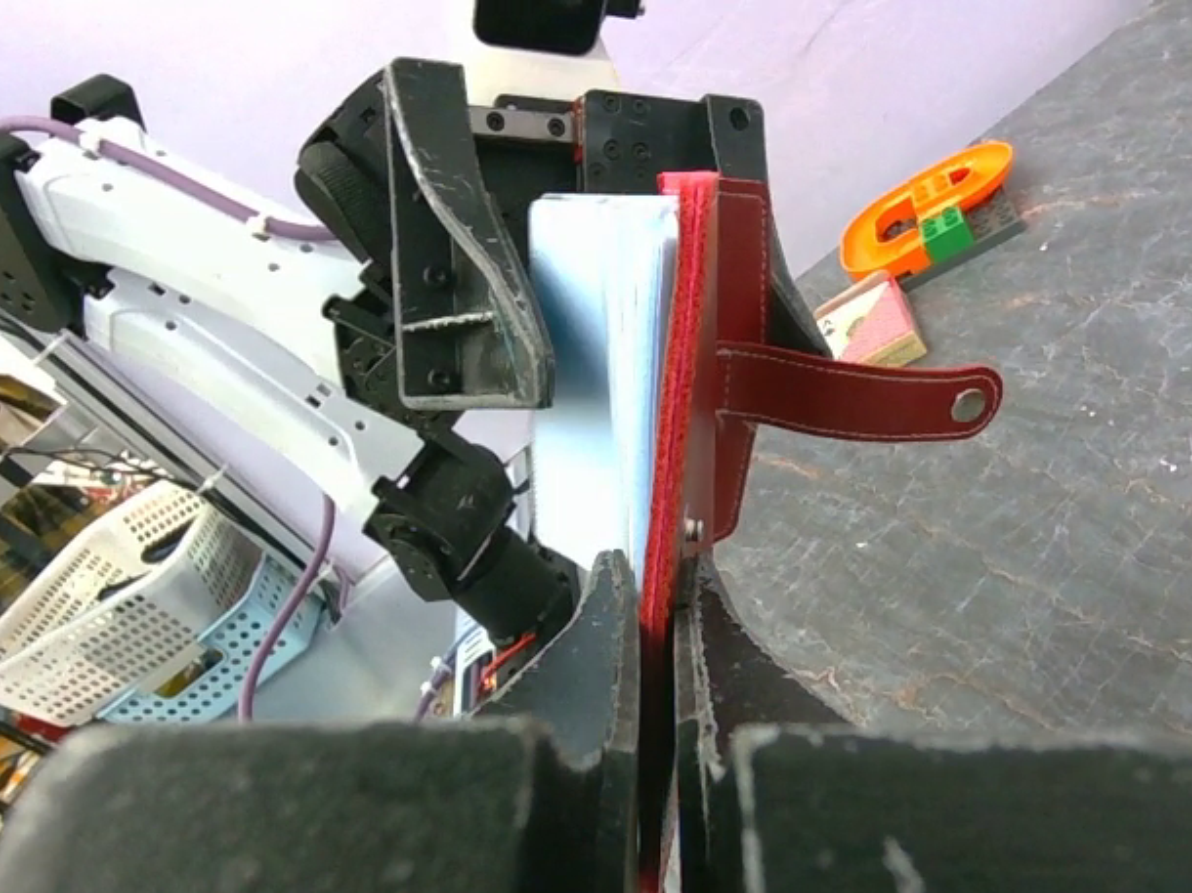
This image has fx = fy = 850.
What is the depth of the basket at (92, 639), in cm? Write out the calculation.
Real size ~ 26.0 cm
Opposite edges: (28, 716), (215, 511)
Size in the image = sqrt((215 - 28)**2 + (716 - 511)**2) = 277 px
Depth = focal length * real size / size in the image = 850 * 26.0 / 277 = 79.8 cm
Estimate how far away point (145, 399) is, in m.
0.772
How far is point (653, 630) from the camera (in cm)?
10.6
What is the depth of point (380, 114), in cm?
31.3
